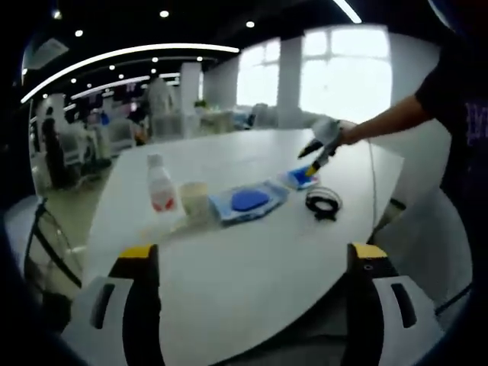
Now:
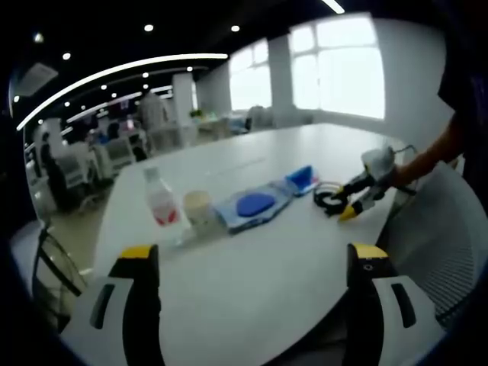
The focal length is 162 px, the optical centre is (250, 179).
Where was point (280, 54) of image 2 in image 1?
[291, 55]
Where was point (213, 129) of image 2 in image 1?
[216, 121]
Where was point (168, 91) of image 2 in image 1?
[176, 79]
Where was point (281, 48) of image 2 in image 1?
[294, 49]
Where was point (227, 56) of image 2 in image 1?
[238, 50]
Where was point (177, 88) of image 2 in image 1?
[184, 77]
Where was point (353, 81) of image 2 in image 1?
[360, 91]
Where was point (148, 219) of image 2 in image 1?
[145, 204]
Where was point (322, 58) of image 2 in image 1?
[333, 64]
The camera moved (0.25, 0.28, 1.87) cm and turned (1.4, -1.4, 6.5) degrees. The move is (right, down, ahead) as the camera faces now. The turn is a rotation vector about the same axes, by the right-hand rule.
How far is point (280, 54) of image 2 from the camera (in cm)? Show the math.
Same point in image 1: (291, 55)
Lens distortion: too large to triangulate
Depth by eye ≈ 253.6 cm
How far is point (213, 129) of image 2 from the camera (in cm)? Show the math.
Same point in image 1: (216, 121)
Lens distortion: small
Without the rotation = (216, 121) rotated by (-1.4, 1.4, -6.5) degrees = (214, 130)
Disparity in x = 214 - 213 = 1 px, too small to triangulate
Depth by eye ≈ 344.9 cm
